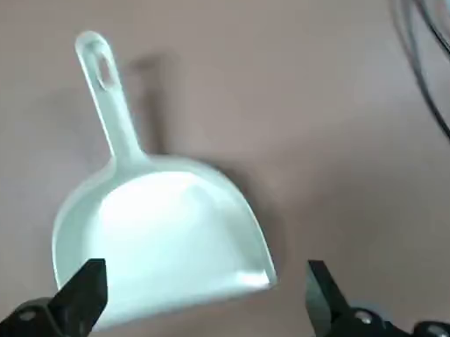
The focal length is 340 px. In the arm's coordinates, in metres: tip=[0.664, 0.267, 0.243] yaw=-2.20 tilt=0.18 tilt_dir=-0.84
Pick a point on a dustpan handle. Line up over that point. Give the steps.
Dustpan handle: pixel (95, 55)
Spot straight below the gripper: (215, 208)
Gap right in the picture ≈ -0.117 m
Gap up in the picture ≈ 0.157 m
Picture right, in the arm's axes = (cos(yaw), sin(yaw)) = (cos(-2.20), sin(-2.20)) = (-0.589, -0.808)
Picture up, in the arm's axes = (-sin(yaw), cos(yaw)) = (0.808, -0.589)
Move = gap right × picture right + gap up × picture up = -0.117 × (-0.589, -0.808) + 0.157 × (0.808, -0.589) = (0.196, 0.002) m
New position = tip + move = (0.664, 0.267) + (0.196, 0.002) = (0.860, 0.269) m
Distance to move = √(0.196² + 0.002²) = 0.196 m
Lined up before moving (within 0.02 m)? 0.196 ≥ 0.02, so no
